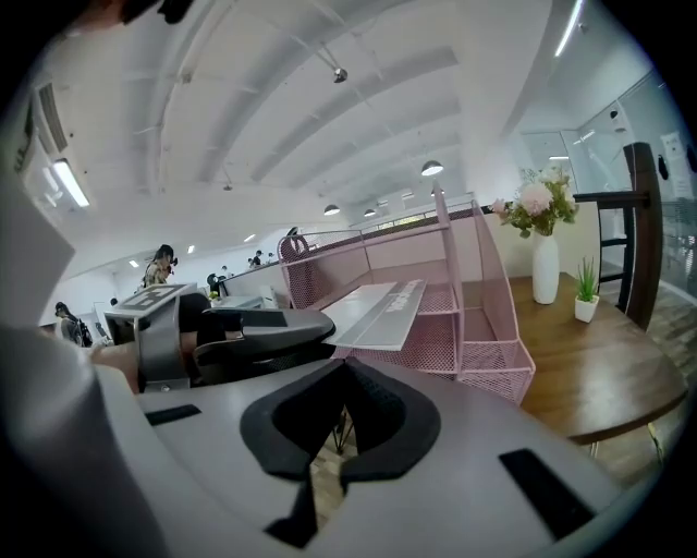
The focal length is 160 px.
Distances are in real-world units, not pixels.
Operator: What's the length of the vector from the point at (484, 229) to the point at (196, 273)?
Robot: 5.69 metres
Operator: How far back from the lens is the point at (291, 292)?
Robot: 0.25 metres
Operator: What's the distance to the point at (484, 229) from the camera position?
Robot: 0.27 metres
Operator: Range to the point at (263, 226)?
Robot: 4.57 metres
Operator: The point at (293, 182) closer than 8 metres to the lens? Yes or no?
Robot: Yes
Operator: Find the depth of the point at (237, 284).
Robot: 1.87 metres
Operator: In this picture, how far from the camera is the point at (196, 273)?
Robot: 3.71 metres
